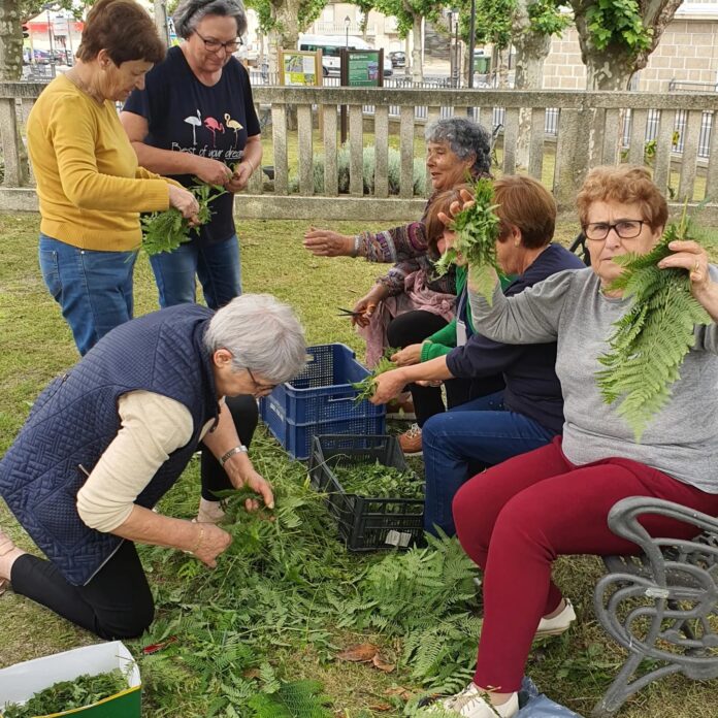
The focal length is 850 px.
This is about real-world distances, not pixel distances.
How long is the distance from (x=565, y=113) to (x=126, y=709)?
7.97 metres

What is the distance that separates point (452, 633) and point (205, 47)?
2.71 metres

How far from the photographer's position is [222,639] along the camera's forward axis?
2.82 m

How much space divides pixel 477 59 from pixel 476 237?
47.3 meters

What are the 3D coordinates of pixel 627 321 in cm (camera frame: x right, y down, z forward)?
(67, -9, 212)

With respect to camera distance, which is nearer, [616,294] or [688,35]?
[616,294]

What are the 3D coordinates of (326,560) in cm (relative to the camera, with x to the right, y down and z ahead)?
(-12, 76, 321)

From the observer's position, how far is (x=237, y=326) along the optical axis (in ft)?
8.03

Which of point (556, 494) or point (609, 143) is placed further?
point (609, 143)

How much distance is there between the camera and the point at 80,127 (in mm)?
3229

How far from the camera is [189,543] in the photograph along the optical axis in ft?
8.82

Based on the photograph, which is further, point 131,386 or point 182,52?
point 182,52

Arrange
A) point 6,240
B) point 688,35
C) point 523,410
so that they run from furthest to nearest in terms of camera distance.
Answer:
point 688,35, point 6,240, point 523,410

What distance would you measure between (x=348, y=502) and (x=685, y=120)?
7.17 m

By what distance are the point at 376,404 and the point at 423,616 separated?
121 cm

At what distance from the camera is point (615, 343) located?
2.21m

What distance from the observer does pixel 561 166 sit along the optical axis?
915cm

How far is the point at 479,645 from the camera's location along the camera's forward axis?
2.48 metres

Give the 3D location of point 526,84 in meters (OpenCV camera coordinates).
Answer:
(3.11, -5.11, 15.79)

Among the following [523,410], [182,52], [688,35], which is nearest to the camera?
[523,410]

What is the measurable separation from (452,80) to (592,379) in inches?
1243

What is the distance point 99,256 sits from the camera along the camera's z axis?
11.4ft

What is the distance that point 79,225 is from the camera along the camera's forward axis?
134 inches
